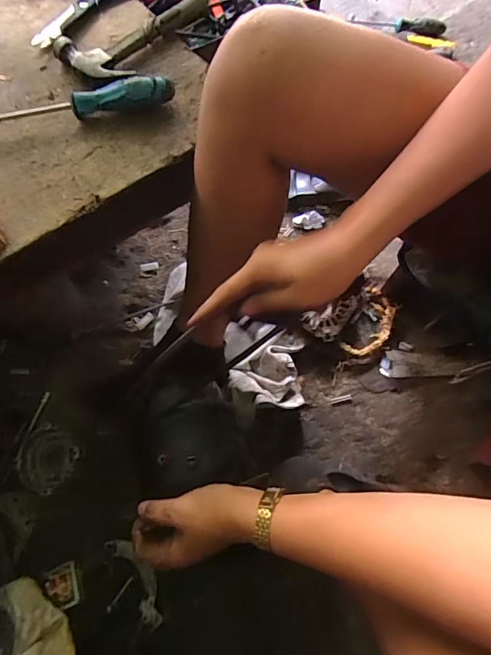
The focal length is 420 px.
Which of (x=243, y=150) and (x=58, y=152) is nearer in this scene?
(x=243, y=150)

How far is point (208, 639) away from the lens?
0.580m

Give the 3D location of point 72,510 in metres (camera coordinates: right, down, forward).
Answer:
(-0.249, 0.253, 0.604)

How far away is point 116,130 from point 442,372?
58.9 cm

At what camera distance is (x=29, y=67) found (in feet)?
1.474

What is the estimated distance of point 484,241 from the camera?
47.9 cm

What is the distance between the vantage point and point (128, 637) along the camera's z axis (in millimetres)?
561

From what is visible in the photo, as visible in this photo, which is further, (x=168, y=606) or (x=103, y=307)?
(x=103, y=307)

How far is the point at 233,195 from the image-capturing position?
0.421m

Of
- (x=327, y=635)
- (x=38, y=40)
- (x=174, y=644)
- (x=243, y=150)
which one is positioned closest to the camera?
(x=243, y=150)

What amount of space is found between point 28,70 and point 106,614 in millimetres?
683

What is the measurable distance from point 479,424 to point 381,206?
19.43 inches

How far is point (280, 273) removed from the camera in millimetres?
347

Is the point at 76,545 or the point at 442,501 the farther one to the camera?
the point at 76,545

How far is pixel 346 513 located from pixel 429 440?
14.94 inches

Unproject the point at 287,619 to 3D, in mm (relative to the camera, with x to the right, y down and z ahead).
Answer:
(50, 384, 619)

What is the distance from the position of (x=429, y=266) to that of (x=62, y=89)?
496 millimetres

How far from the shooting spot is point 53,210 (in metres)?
0.391

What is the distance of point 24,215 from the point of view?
1.273 ft

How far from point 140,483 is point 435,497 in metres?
0.429

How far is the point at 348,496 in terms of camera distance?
0.373 meters

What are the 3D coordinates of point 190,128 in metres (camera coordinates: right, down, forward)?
(-0.062, -0.220, 0.433)

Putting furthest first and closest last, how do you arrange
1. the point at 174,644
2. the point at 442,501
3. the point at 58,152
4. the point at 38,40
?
the point at 174,644, the point at 38,40, the point at 58,152, the point at 442,501
